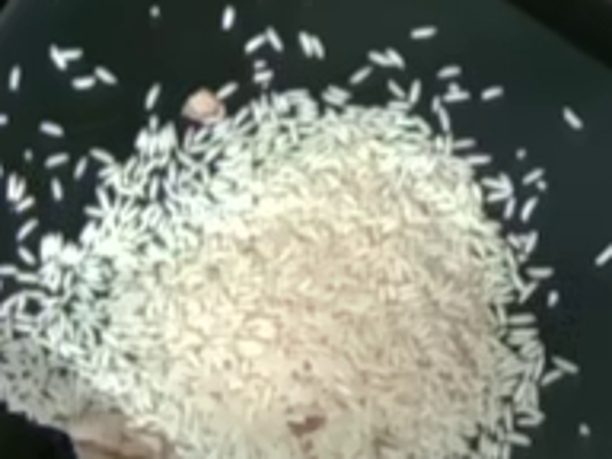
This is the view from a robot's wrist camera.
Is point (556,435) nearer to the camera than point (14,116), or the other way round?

point (556,435)

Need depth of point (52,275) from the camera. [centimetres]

about 31.3 centimeters

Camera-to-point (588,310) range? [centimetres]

about 26.2 centimeters

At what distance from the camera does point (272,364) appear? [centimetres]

about 28.9 centimeters

